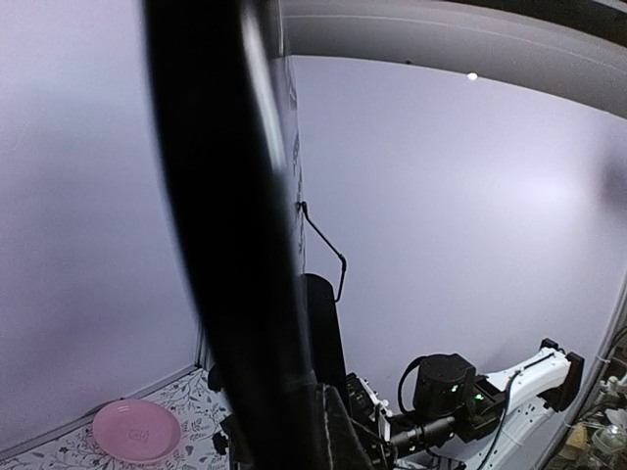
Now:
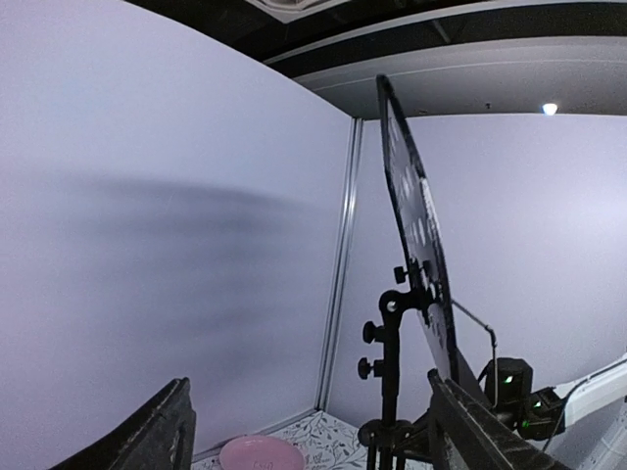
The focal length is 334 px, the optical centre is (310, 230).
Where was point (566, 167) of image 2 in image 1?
[487, 137]
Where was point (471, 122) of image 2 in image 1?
[388, 71]
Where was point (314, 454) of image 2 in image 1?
[193, 421]
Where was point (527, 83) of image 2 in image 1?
[454, 48]
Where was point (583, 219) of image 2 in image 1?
[497, 195]
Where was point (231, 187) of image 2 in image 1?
[99, 117]
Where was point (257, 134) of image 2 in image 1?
[137, 57]
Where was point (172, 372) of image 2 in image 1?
[33, 335]
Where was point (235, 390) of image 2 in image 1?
[104, 350]
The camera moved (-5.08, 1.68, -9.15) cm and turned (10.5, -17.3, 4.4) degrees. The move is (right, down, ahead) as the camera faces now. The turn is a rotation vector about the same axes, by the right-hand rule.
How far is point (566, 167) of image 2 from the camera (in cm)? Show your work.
Same point in image 1: (487, 137)
Lens distortion: too large to triangulate
Depth by eye ≈ 63.1 cm
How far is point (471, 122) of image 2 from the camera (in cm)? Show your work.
Same point in image 1: (388, 71)
Lens distortion: too large to triangulate
Depth by eye ≈ 80.4 cm
